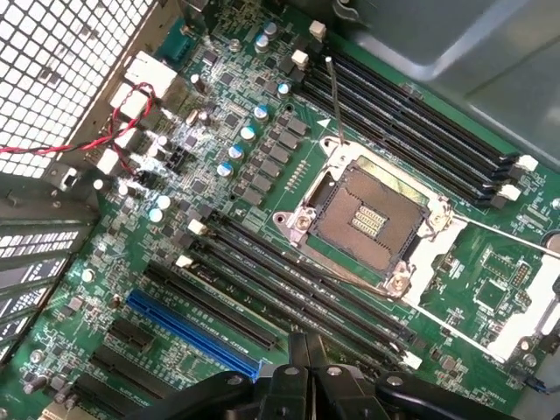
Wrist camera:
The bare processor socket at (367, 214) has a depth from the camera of 217 millimetres.
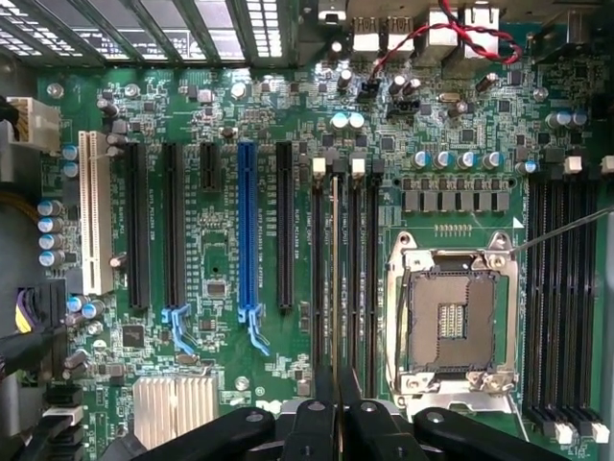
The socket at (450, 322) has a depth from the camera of 218 millimetres.
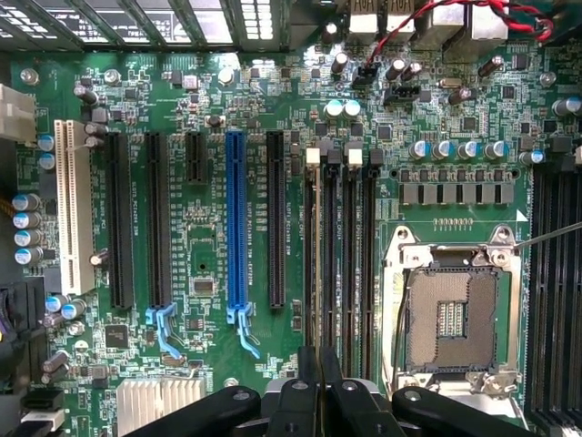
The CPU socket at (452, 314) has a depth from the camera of 196 millimetres.
